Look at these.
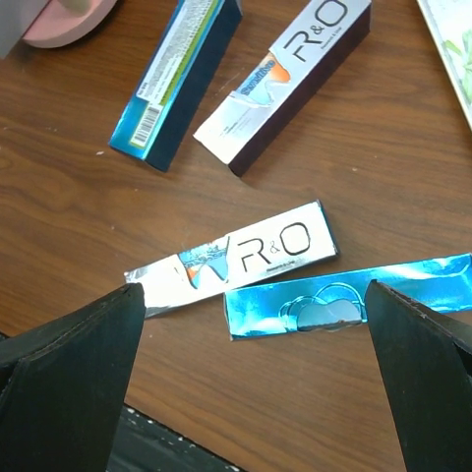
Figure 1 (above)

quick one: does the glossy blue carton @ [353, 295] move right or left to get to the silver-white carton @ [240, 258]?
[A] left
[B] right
A
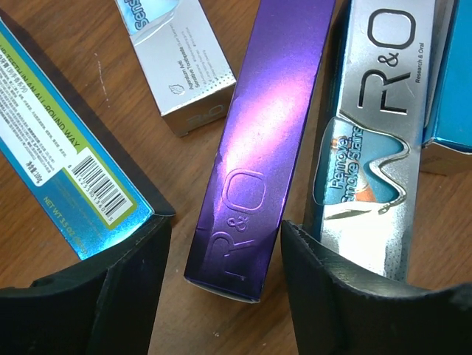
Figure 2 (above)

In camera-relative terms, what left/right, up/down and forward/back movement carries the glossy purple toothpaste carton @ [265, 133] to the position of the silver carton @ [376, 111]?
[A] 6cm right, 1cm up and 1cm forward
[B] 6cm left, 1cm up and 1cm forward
A
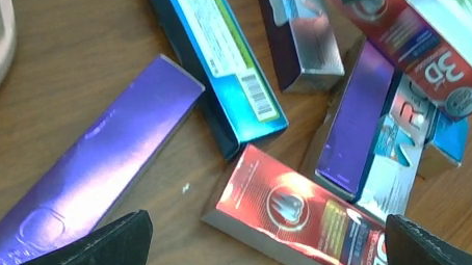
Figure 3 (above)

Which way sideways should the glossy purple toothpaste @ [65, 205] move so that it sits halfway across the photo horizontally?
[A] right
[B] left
A
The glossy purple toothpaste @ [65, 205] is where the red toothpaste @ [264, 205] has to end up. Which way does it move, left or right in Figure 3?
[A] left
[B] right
A
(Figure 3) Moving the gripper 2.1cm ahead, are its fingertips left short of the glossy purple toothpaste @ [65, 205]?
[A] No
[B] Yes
B
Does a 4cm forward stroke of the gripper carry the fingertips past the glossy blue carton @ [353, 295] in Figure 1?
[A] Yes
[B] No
B
